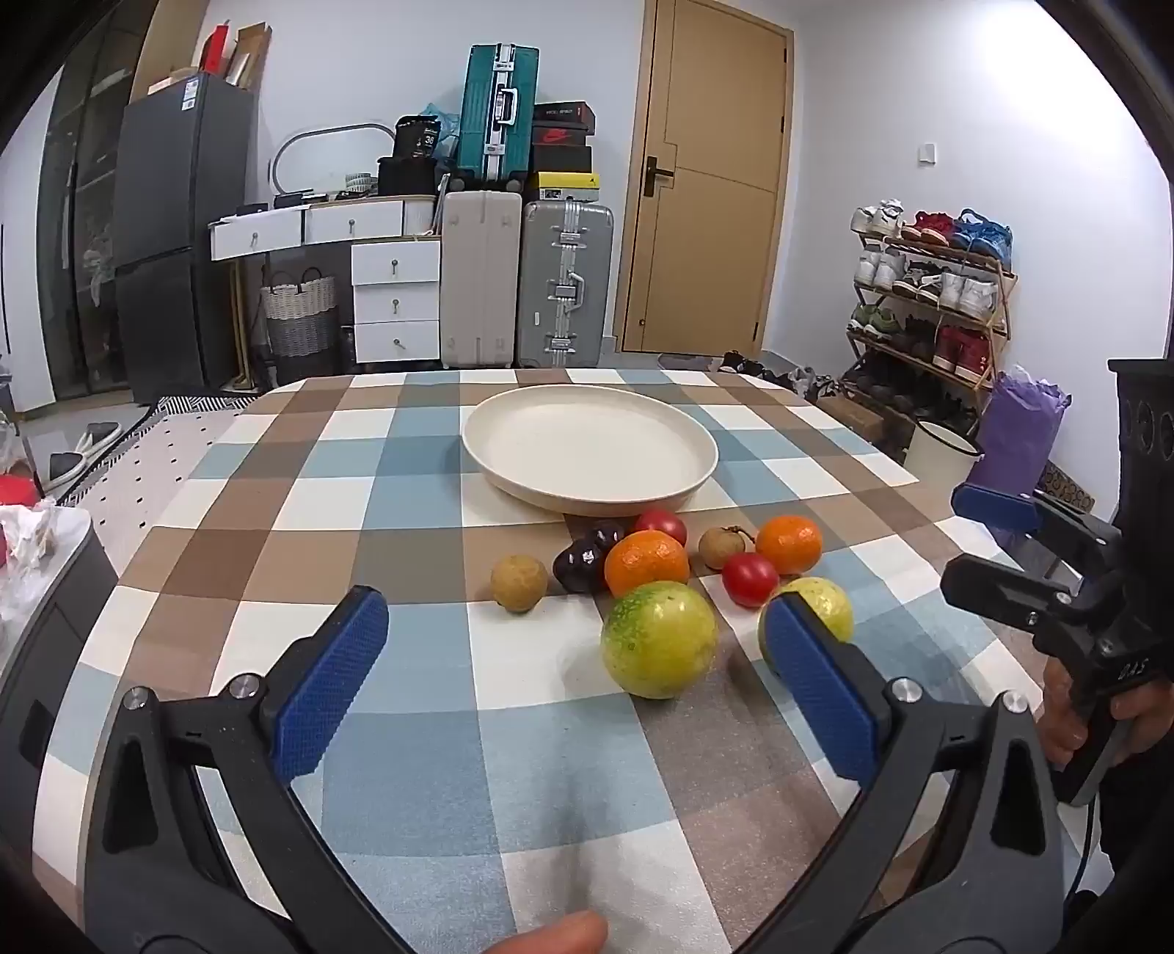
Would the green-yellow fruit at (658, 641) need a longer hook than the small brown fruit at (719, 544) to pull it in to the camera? no
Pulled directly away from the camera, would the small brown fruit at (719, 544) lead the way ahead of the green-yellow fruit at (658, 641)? yes
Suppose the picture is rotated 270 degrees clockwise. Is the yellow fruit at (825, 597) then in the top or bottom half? top
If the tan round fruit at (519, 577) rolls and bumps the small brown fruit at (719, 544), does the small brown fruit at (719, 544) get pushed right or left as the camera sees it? right
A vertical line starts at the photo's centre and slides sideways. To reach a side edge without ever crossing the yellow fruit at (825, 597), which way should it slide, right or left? left
